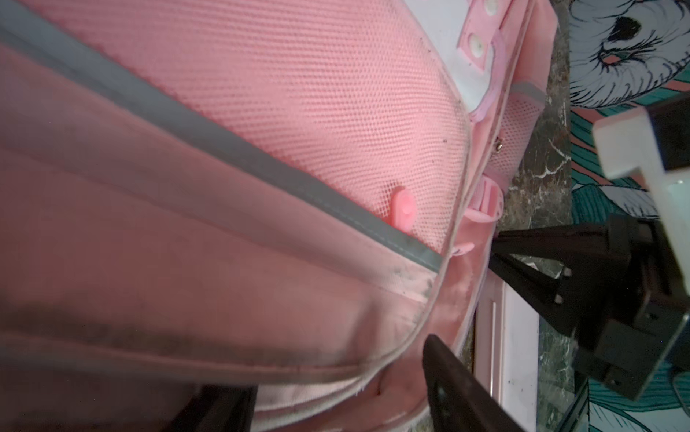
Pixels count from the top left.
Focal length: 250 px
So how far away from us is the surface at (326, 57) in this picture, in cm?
Roughly 8.2 cm.
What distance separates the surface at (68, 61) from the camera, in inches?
Around 1.9 in.
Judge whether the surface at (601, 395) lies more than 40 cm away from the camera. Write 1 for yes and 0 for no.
1
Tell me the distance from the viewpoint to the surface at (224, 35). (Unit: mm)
Around 64 mm.
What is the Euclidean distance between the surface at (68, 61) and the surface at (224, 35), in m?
Around 0.033 m, point to point.
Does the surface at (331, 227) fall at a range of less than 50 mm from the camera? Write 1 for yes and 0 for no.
0
